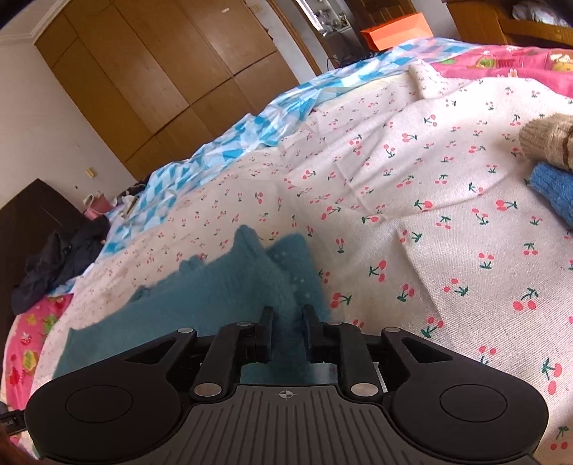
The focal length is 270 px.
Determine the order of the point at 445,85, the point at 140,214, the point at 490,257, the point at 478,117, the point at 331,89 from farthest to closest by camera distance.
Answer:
the point at 140,214 → the point at 331,89 → the point at 445,85 → the point at 478,117 → the point at 490,257

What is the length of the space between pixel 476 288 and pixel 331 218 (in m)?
0.117

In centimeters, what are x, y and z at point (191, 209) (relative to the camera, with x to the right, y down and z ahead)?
(-15.4, -6.1, 40.7)

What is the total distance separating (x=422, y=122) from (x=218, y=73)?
1.956 m

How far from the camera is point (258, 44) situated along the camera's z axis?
1.558 metres

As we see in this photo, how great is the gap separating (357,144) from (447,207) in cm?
17.1

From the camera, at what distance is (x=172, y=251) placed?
1.243 ft

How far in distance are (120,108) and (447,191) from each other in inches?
93.09

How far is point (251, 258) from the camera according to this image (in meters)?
0.183

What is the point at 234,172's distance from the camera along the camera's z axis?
0.460 m

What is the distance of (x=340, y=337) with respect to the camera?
8.8cm

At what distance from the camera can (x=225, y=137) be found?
917mm

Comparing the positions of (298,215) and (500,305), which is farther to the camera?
(298,215)

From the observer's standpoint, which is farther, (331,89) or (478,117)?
(331,89)

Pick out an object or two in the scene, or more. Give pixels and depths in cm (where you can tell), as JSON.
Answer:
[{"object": "tan knit", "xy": [548, 140]}, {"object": "orange box", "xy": [398, 30], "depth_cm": 63.6}, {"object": "blue knit", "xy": [554, 193]}, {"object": "sweater", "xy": [214, 297]}]

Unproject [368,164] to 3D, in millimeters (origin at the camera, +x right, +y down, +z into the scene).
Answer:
(82, -85, 256)

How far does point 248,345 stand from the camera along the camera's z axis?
9.0 cm

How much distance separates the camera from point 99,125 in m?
1.681
